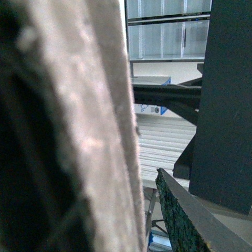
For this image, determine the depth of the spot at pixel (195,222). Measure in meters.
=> 0.069 meters, roughly.
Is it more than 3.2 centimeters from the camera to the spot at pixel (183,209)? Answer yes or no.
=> Yes
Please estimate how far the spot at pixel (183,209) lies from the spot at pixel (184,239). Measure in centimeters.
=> Somewhere around 1.1 centimeters.
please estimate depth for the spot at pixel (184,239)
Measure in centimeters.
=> 7.4 centimeters or so.
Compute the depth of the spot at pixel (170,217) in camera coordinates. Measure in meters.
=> About 0.087 meters from the camera.
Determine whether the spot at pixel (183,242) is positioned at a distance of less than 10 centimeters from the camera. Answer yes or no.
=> Yes
